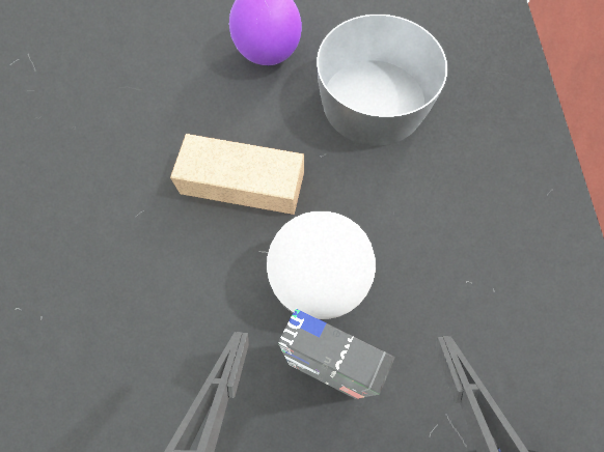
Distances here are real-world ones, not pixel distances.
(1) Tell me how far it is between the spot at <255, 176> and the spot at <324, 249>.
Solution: Roughly 0.092 m.
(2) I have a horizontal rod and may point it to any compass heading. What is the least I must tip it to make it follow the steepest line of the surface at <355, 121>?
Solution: Roughly 84°.
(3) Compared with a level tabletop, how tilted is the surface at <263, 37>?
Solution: Roughly 64°.
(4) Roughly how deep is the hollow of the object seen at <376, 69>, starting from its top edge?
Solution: Roughly 0.040 m.
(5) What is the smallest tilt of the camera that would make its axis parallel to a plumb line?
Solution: Roughly 24°.
